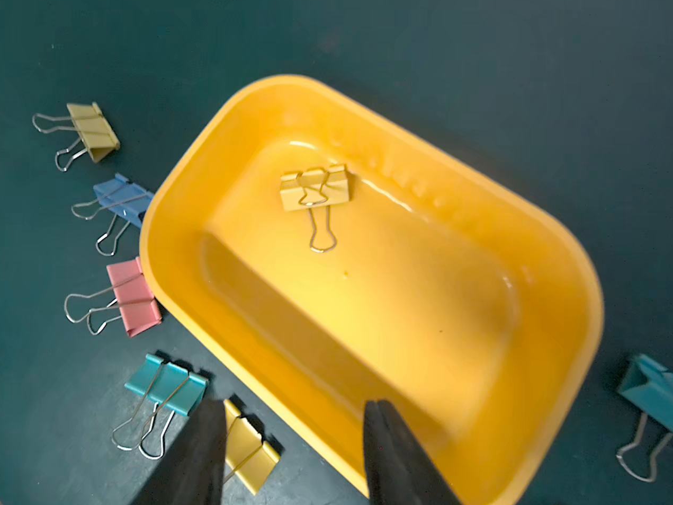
To push the yellow box located at x=447, y=315 off the farther of the photo's left and right edges, which side of it do I poke, left or right?
1: left
2: right
2
Does the left side of the frame lie nearer to the yellow binder clip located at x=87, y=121 than the right side does?
1: yes
2: no
1
